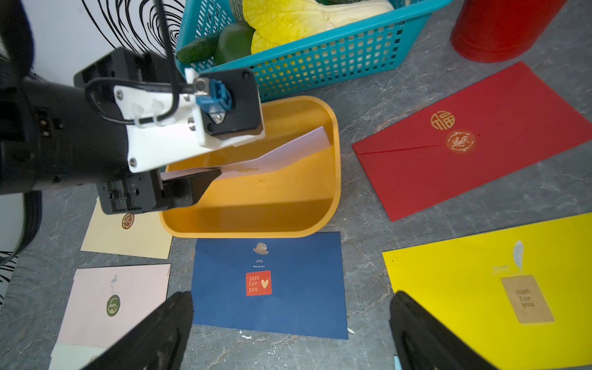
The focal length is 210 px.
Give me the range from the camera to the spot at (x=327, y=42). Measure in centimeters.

The spot at (x=327, y=42) sits about 24 centimeters away.

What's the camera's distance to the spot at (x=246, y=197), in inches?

Somewhere near 13 inches.

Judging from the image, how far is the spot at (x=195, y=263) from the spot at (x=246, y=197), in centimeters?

roughly 12 centimeters

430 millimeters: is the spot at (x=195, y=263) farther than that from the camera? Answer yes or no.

no

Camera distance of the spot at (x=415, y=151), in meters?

Close to 0.26 meters.

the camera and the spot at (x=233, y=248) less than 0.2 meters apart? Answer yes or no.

no

